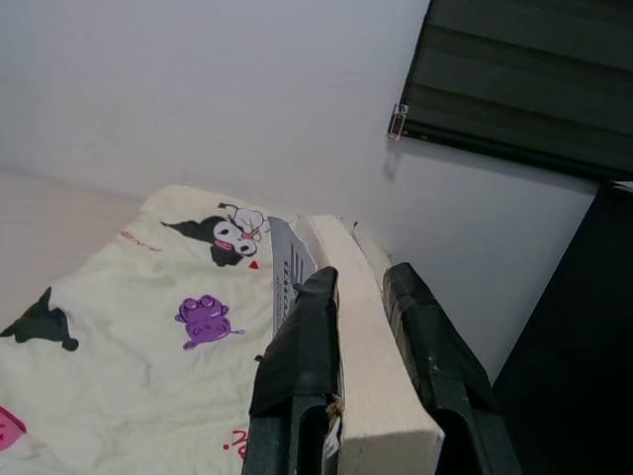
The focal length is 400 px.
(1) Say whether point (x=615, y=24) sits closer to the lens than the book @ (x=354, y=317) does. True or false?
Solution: False.
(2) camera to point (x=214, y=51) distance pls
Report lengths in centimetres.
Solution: 91 centimetres.
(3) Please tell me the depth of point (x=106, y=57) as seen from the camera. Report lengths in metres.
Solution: 0.93 metres.
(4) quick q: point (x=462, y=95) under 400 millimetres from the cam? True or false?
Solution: False.
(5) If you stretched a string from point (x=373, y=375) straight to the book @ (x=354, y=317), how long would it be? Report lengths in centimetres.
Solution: 2 centimetres.
